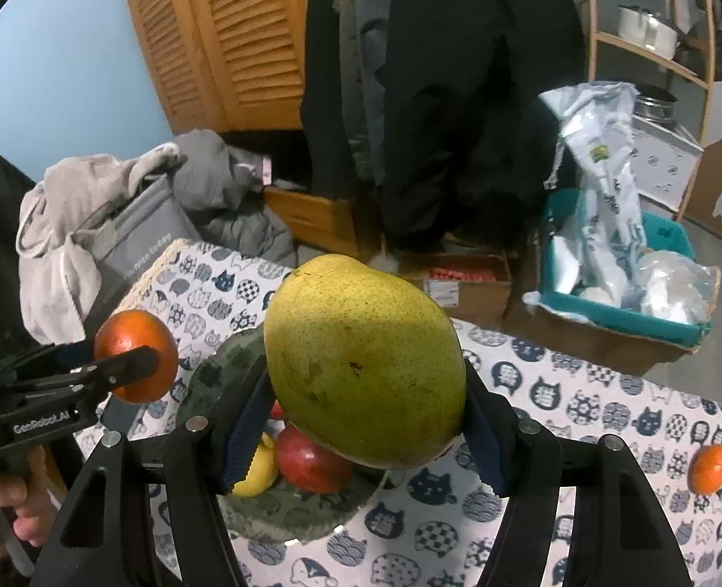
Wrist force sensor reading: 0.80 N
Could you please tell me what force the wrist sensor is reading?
0.80 N
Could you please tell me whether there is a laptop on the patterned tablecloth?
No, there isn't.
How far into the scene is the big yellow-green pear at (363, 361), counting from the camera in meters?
About 0.082 meters.
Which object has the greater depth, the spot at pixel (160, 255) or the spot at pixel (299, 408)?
The spot at pixel (160, 255), by depth.
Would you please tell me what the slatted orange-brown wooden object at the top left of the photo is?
It appears to be a wooden cabinet with louvred doors.
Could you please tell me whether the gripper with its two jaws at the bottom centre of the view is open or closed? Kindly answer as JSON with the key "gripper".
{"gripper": "open"}
